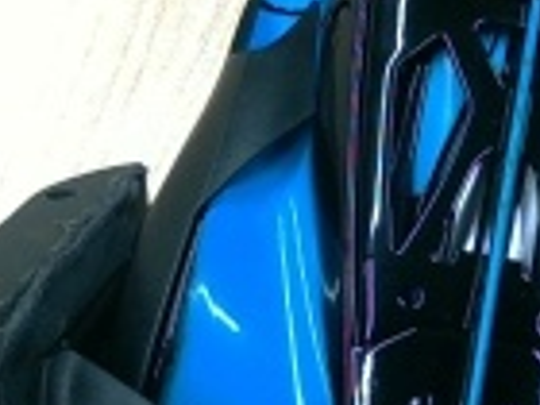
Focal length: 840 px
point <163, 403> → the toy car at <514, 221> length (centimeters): 3.5
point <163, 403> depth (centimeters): 7.4
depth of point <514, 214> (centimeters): 7.2
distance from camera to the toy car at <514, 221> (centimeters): 7.2
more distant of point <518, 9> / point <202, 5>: point <202, 5>
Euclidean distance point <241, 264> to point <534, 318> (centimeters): 2.7
